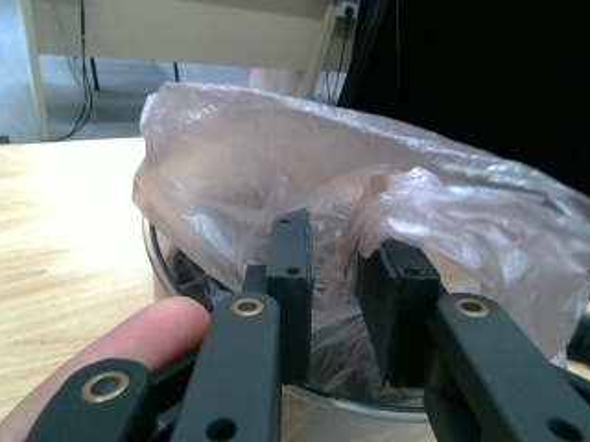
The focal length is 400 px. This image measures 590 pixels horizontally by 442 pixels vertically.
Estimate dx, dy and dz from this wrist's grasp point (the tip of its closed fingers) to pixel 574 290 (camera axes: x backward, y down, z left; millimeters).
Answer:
(-11, 14, -77)

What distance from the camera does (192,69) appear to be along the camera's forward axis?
2.416 metres

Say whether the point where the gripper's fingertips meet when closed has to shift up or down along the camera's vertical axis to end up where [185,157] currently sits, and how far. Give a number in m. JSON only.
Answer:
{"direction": "up", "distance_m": 0.033}

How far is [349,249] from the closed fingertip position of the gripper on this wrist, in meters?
0.006

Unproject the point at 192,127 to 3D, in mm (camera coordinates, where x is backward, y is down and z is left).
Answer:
(-162, -38, 41)

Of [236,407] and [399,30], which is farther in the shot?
[399,30]

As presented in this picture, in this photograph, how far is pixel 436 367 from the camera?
0.244 feet

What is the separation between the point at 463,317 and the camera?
69 millimetres

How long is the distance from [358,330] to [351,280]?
1.8cm

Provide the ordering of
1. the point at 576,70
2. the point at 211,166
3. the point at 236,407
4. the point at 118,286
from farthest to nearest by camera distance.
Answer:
the point at 576,70, the point at 118,286, the point at 211,166, the point at 236,407

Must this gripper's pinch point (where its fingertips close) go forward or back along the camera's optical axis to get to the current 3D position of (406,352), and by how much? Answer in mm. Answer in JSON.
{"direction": "back", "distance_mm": 31}

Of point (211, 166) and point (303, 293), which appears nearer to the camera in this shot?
point (303, 293)

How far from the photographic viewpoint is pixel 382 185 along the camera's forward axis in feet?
0.391

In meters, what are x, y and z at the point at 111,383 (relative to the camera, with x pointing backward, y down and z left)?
(-0.058, 0.024, 0.027)

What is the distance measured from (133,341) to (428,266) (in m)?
0.060

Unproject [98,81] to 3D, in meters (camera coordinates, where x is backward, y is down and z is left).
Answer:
(-2.002, -0.697, 0.982)

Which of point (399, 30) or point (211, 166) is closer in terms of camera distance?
point (211, 166)

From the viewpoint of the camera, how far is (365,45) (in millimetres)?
1468

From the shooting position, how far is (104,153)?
0.433m

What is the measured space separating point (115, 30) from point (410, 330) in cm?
158.0

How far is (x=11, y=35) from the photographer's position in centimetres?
210.0

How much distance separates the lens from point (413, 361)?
8.3cm

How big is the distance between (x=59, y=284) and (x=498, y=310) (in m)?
0.307

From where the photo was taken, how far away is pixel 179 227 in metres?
0.151

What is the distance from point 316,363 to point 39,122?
5.568 feet

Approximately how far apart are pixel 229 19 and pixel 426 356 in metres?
1.700

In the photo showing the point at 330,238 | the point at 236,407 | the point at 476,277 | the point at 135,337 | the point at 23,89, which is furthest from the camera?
the point at 23,89
